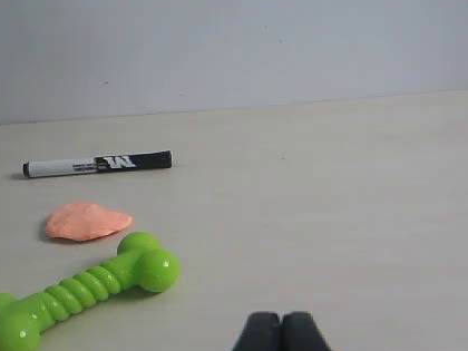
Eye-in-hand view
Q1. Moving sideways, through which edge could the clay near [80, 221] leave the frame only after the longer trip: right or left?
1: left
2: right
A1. 2

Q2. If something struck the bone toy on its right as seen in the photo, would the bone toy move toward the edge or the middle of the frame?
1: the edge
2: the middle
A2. 1

